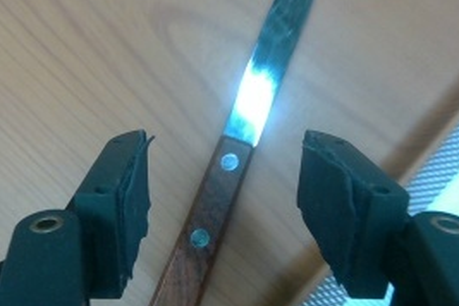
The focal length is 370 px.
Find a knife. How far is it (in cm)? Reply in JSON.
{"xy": [174, 301], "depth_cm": 12.5}
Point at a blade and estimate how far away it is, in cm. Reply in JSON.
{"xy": [277, 38], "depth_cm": 15.0}
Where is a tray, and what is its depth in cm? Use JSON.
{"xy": [19, 52], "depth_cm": 15.5}
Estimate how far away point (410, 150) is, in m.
0.136
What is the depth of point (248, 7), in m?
0.156
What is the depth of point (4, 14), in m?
0.160
